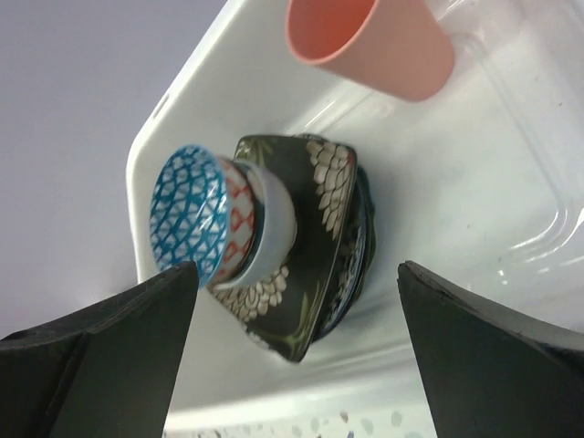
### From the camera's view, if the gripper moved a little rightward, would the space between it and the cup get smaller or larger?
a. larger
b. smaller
b

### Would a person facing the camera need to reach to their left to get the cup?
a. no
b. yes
b

